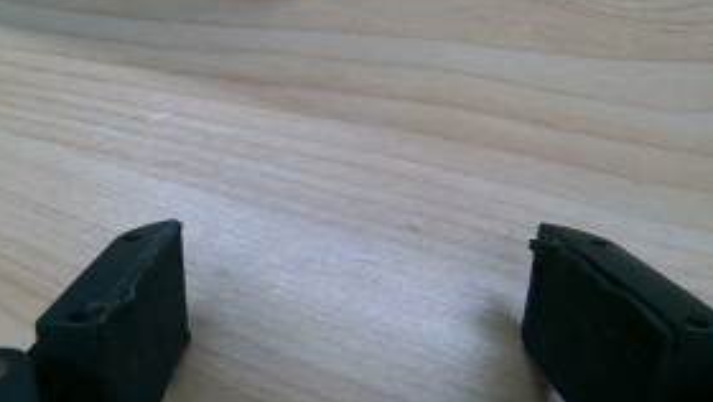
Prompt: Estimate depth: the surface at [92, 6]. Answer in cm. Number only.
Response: 14.7

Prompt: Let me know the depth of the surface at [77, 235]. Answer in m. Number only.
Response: 0.111

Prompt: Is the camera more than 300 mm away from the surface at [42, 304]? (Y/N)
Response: N

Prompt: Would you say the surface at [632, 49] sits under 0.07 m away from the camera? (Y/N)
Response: N

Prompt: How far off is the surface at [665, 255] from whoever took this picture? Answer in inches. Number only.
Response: 4.7

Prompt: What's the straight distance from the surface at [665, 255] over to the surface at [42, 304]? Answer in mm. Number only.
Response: 127

